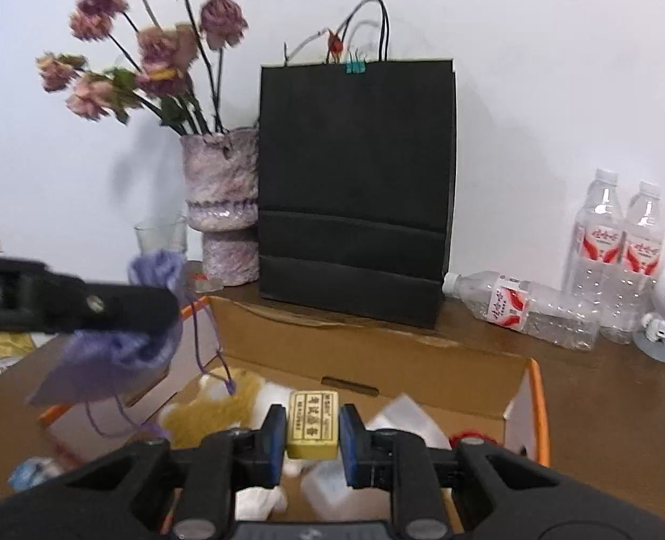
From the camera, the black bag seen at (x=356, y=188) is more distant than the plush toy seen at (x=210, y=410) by 8.2 inches.
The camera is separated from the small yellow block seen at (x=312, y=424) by 4.7 inches.
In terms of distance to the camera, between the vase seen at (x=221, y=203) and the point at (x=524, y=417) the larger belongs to the vase seen at (x=221, y=203).
